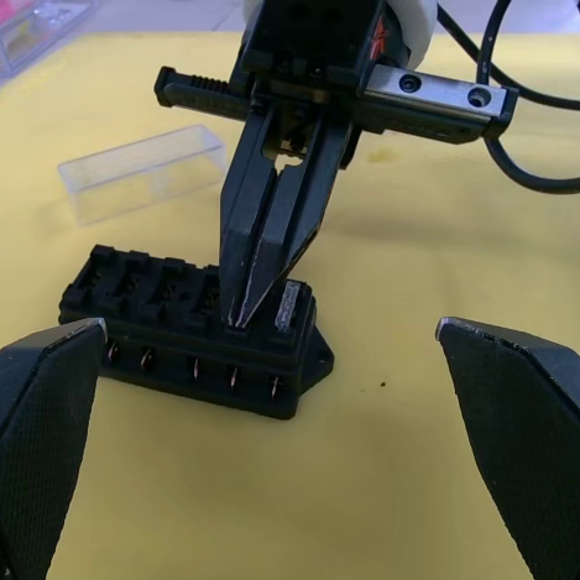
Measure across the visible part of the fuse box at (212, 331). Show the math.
Real size ≈ 10.2 cm
Edges: (62, 295), (333, 361)
Size in pixels = √((333 − 62)² + (361 − 295)²) = 279 px
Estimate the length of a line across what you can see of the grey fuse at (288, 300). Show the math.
Real size ≈ 1.7 cm
Edges: (280, 331), (294, 283)
Size in pixels = √((294 − 280)² + (331 − 283)²) = 50 px
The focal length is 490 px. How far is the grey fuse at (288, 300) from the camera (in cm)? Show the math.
Distance = focal length × real size / size in pixels = 490 × 1.7 / 50 = 16.7 cm
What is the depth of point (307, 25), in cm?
14.2
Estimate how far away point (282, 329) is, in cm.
15.7
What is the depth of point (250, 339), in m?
0.16
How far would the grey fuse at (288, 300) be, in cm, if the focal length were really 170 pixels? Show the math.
Distance = focal length × real size / size in pixels = 170 × 1.7 / 50 = 5.8 cm
